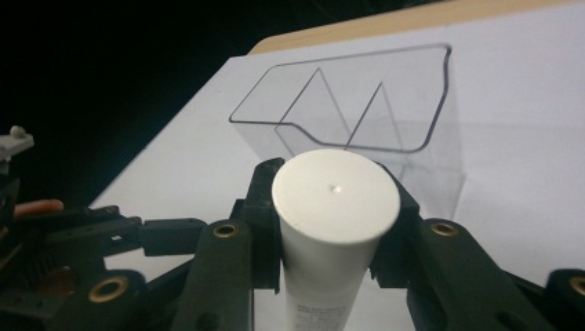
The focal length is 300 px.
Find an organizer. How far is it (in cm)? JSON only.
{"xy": [359, 115], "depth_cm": 21.6}
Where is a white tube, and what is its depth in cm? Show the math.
Pixel: (335, 228)
Opposite edges: (282, 245), (383, 233)
Size in pixels = √((383 - 282)² + (245 - 233)²) = 102 px
Physical size ≈ 2.5 cm
Distance from the camera = focal length × physical size / size in pixels = 300 × 2.5 / 102 = 7.4 cm
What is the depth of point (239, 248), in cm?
6.7
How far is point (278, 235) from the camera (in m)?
0.08
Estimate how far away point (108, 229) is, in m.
0.17
